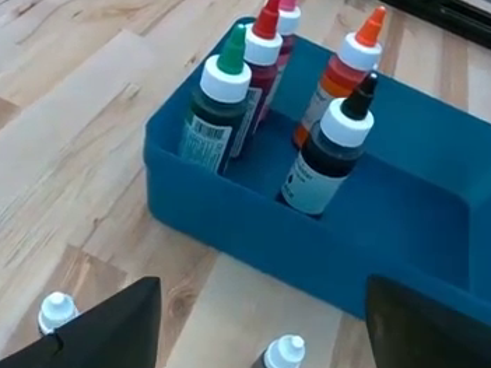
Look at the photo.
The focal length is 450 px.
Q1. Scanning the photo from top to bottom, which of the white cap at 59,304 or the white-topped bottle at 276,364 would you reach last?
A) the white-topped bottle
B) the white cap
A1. A) the white-topped bottle

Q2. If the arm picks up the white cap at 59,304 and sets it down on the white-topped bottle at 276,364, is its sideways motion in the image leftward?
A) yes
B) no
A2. B) no

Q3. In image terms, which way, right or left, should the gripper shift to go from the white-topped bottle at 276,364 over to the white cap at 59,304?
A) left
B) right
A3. A) left

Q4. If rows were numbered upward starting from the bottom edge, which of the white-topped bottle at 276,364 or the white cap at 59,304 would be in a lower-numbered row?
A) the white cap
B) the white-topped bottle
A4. B) the white-topped bottle

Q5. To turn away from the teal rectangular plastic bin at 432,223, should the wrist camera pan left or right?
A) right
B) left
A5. B) left

